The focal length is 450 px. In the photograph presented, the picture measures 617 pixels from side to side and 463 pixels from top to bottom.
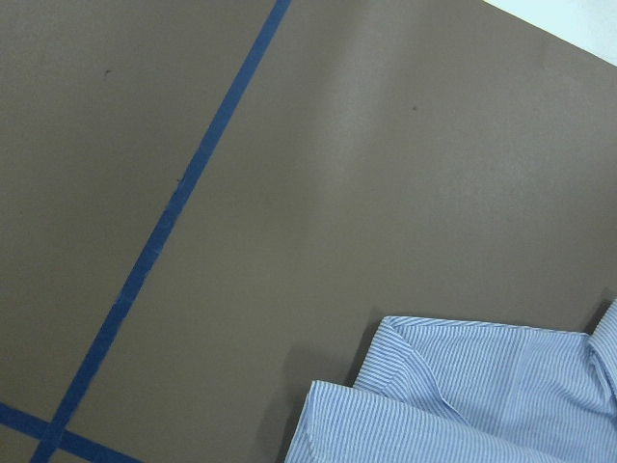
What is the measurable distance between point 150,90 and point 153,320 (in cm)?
15.2

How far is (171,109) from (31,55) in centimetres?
9.7

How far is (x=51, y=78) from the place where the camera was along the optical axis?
0.954 ft

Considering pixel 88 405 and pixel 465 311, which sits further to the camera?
pixel 465 311

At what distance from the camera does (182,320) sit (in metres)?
0.27

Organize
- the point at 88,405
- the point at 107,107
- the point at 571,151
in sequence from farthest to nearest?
1. the point at 571,151
2. the point at 107,107
3. the point at 88,405

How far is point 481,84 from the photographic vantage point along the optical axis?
0.34m

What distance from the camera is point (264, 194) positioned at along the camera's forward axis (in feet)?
0.97

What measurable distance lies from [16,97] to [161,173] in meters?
0.10

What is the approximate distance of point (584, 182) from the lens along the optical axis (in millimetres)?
334

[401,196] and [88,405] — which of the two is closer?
[88,405]

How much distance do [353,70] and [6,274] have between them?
10.26 inches

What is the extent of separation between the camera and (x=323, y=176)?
30.4 centimetres

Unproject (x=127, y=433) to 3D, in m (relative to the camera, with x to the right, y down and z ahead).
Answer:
(-0.102, 0.112, 0.251)

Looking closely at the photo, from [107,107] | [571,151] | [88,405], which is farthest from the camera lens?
[571,151]

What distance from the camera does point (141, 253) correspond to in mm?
274

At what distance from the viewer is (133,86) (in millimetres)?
298

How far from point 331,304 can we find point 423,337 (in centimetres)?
6.3

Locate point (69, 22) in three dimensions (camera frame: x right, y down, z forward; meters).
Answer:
(-0.161, -0.143, 0.301)

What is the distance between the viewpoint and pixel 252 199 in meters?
0.29

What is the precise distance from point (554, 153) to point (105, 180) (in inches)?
12.50

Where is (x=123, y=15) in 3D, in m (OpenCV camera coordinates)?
(-0.128, -0.151, 0.308)

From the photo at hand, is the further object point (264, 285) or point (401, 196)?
point (401, 196)
